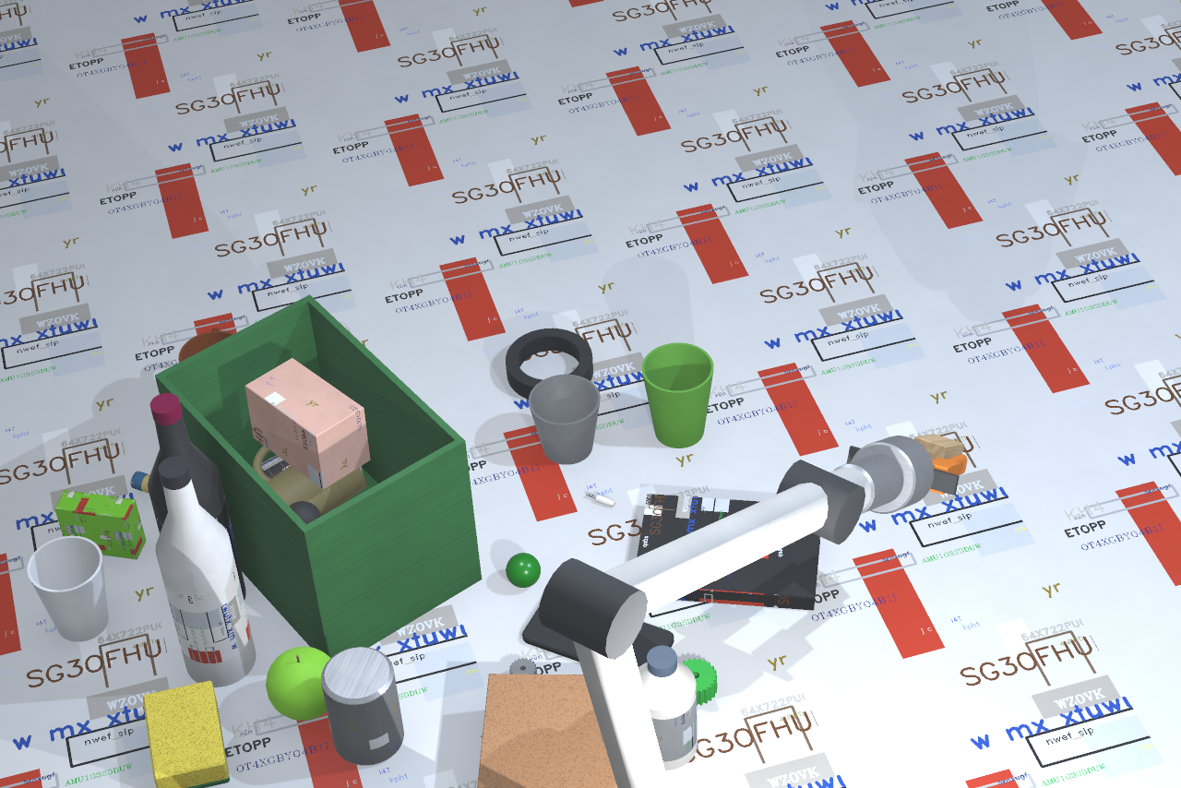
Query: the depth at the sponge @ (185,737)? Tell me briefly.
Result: Approximately 240cm.
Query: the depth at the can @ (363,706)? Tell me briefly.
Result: Approximately 234cm.
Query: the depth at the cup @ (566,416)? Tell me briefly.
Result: Approximately 273cm.
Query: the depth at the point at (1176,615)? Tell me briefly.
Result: Approximately 250cm.
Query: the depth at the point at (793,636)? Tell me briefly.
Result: Approximately 251cm.
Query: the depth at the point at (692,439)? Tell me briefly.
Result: Approximately 271cm.
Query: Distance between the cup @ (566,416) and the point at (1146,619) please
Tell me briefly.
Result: About 70cm apart.
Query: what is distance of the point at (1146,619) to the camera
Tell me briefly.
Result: Around 250cm.
